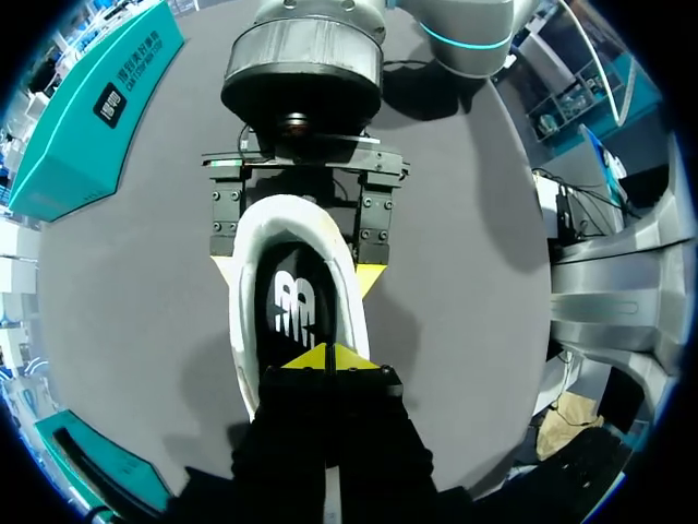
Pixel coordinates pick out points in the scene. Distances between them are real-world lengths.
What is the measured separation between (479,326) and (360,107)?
0.242m

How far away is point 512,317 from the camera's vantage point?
0.728 ft

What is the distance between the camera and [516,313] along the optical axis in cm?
22.3

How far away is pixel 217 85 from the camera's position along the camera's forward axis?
0.701ft

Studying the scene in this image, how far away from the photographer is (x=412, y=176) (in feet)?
0.734

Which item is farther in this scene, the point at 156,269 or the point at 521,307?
the point at 521,307

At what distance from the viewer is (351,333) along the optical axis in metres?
0.113

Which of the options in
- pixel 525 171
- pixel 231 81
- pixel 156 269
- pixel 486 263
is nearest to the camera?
pixel 231 81

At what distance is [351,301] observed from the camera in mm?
111

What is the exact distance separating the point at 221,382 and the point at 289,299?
126 mm

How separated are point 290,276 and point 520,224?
0.290 m

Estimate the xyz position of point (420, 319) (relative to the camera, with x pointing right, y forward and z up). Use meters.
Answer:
(0.077, 0.210, -0.056)

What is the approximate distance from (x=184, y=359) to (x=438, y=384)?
268 millimetres

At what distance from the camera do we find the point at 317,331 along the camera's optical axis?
6.31 inches

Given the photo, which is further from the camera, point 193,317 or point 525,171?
point 525,171

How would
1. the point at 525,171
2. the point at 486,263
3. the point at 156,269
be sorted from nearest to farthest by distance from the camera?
1. the point at 156,269
2. the point at 486,263
3. the point at 525,171

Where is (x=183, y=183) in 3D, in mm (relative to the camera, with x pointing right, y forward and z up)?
(-171, 199, 84)

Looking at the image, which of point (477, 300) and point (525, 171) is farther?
point (525, 171)

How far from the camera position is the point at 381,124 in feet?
0.745

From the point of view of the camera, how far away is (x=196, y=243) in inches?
7.69

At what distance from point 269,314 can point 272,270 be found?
0.107 feet

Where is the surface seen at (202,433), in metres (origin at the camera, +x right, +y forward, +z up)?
(-0.160, 0.172, -0.198)

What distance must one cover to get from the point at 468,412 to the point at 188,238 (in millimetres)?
372
